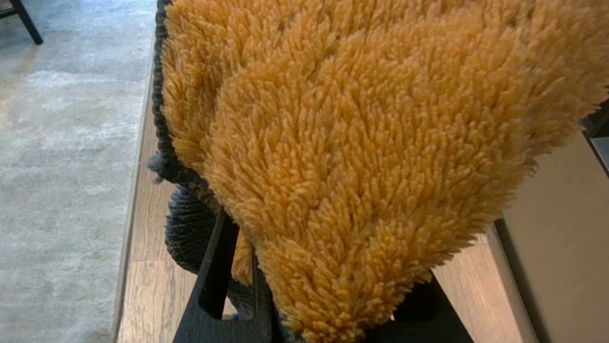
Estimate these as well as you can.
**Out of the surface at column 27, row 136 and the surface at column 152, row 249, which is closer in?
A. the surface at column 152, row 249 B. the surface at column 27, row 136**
A

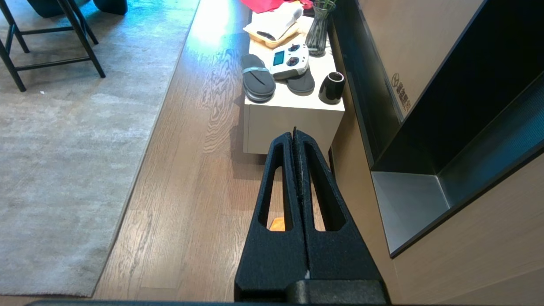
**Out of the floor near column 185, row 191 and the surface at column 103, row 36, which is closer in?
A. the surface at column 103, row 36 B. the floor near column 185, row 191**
B

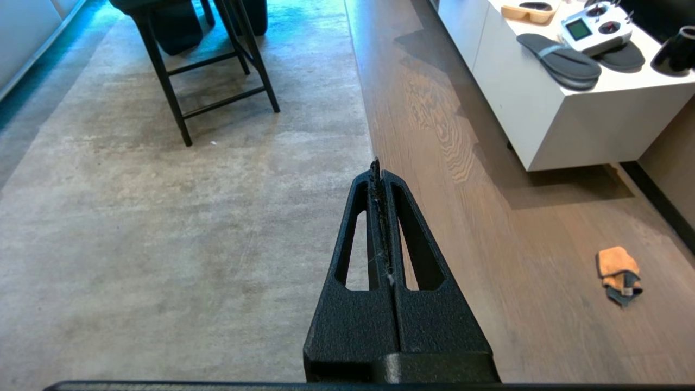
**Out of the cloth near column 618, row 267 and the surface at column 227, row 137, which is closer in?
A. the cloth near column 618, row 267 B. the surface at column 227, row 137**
A

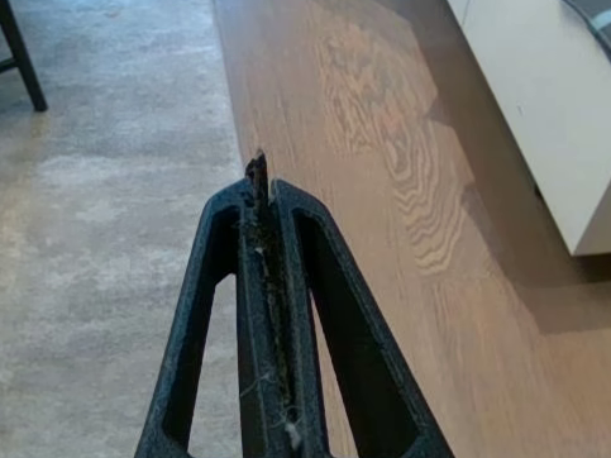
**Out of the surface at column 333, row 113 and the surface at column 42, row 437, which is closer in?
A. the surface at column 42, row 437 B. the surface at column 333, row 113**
A

